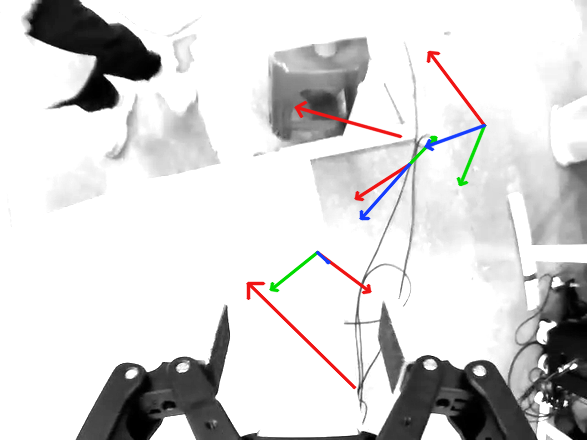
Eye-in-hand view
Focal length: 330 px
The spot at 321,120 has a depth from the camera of 1178 millimeters.
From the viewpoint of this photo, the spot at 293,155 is 328 millimeters away.
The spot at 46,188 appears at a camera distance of 1250 millimeters.
